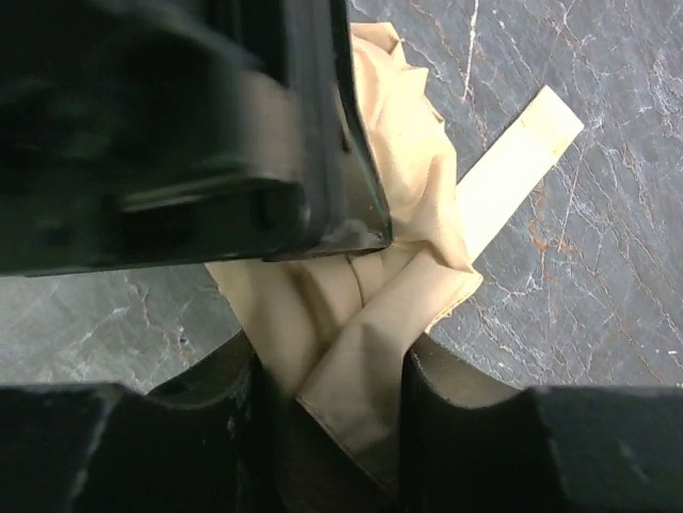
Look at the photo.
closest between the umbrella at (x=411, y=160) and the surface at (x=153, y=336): The umbrella at (x=411, y=160).
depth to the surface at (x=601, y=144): 22.7 cm.
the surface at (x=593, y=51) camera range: 22.9 cm.
